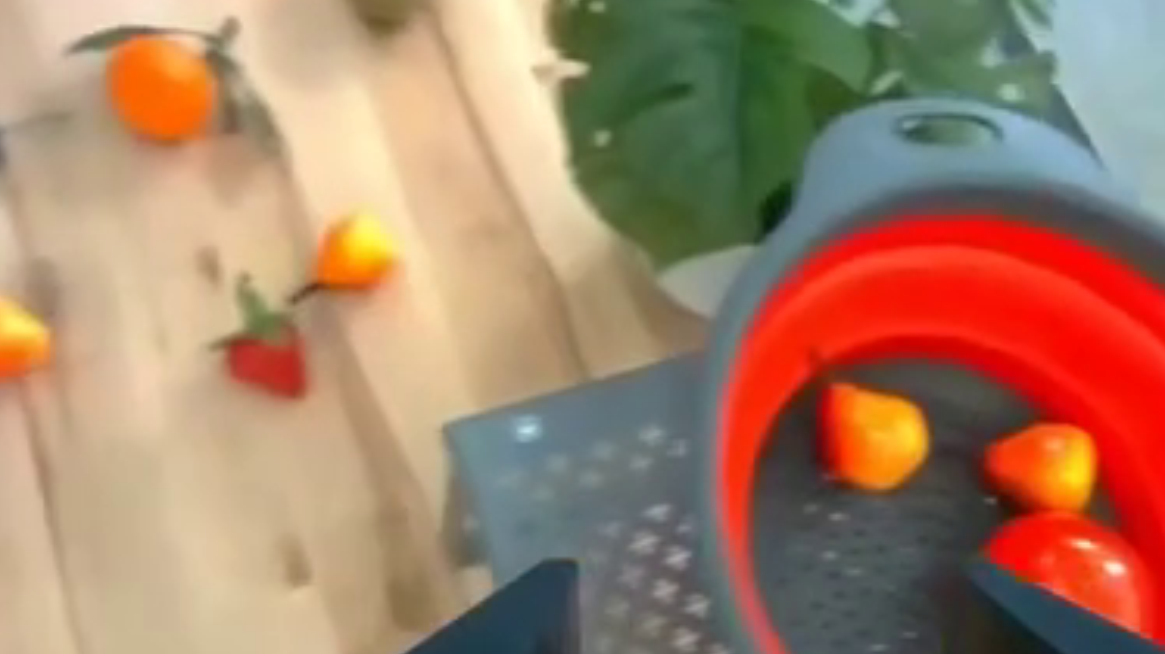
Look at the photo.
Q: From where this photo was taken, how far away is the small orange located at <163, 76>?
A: The small orange located at <163, 76> sits 44.5 cm from the camera.
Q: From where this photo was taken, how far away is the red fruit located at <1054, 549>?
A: The red fruit located at <1054, 549> sits 29.3 cm from the camera.
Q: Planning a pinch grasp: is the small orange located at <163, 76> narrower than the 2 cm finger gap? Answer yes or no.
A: No
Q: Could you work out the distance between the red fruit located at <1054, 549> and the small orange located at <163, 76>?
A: The distance of the red fruit located at <1054, 549> from the small orange located at <163, 76> is about 41.6 cm.
